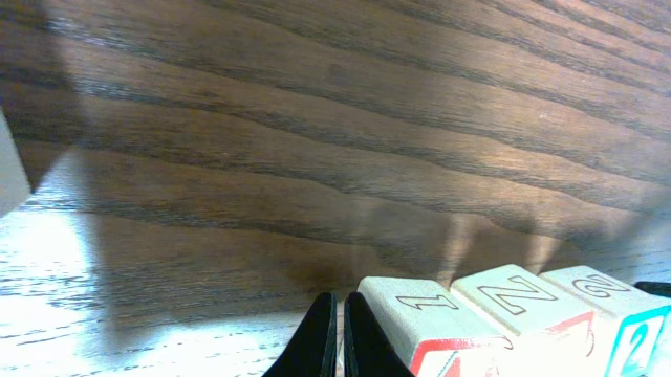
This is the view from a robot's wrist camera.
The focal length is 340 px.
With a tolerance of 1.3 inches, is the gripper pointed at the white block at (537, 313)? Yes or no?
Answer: no
